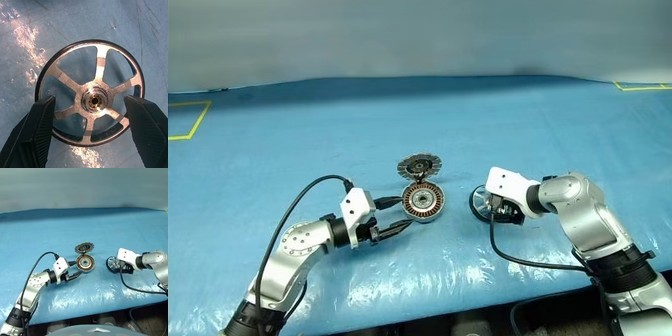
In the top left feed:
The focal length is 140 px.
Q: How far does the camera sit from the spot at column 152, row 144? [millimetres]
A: Approx. 70 millimetres
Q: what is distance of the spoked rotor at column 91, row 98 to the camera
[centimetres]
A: Approx. 10.2 centimetres
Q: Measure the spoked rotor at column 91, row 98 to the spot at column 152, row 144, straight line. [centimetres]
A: Approx. 4.7 centimetres
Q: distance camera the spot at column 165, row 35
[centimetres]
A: Approx. 14.8 centimetres
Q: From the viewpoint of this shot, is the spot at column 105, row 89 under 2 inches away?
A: No
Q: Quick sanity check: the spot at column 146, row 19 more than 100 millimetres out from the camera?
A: Yes
